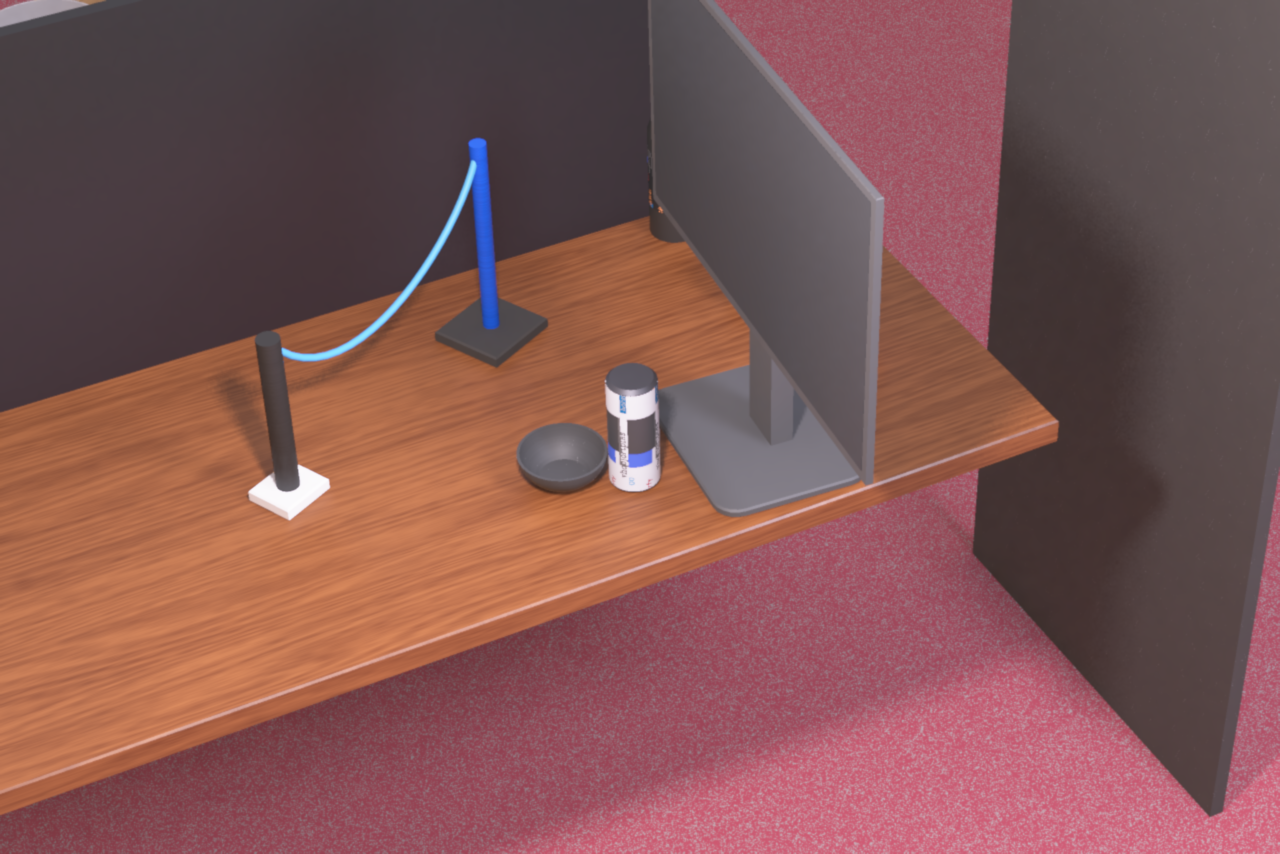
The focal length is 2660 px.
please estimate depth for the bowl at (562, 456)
2.78 m
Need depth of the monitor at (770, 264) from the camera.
2.60 m
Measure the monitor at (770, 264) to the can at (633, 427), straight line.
0.22 m
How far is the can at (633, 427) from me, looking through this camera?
2.68 m
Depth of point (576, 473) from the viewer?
2.76 m
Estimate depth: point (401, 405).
2.86 m
